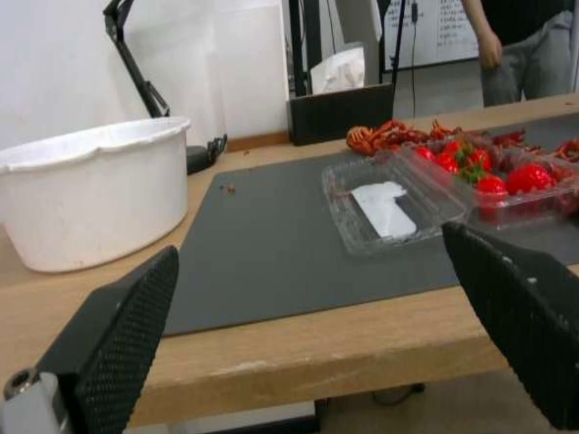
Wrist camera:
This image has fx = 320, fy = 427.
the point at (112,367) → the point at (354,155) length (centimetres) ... 53
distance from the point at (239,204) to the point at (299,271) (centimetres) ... 19
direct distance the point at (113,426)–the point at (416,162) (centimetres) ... 36
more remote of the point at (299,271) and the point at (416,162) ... point at (416,162)
